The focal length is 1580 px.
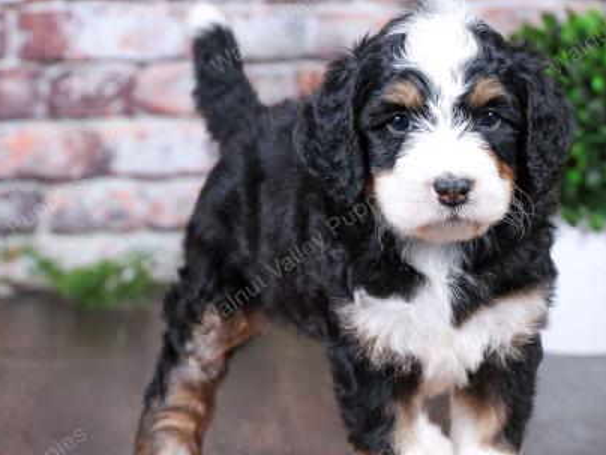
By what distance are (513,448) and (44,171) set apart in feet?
8.88

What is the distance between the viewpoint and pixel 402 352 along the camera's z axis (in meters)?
2.93

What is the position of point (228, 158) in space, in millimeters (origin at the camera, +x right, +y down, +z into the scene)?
(-159, -148, 3395)

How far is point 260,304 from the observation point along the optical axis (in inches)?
132

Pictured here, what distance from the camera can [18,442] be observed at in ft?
12.8

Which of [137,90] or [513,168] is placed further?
[137,90]

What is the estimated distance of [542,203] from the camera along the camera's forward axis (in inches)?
118

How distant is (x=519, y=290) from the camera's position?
2.98 meters

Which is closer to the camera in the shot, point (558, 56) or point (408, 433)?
point (408, 433)

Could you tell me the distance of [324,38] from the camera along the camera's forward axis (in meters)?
5.22

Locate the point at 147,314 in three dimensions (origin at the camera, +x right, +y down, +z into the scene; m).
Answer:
(-0.51, 0.28, 5.18)

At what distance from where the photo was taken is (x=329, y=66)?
300cm

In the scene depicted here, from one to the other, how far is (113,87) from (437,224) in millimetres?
2736

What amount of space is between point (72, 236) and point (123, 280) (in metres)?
0.23

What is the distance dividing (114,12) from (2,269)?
3.13 ft

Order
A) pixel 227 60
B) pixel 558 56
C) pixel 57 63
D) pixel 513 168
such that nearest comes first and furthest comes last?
1. pixel 513 168
2. pixel 227 60
3. pixel 558 56
4. pixel 57 63

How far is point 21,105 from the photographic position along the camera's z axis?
5.28 m

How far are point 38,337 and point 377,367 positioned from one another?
2.18 m

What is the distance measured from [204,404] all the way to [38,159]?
82.1 inches

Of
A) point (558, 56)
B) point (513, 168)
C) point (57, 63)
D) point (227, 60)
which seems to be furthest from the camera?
point (57, 63)

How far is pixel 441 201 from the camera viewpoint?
2683 mm

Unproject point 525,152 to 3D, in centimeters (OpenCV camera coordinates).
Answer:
(41, -14, 291)

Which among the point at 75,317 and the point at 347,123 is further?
the point at 75,317
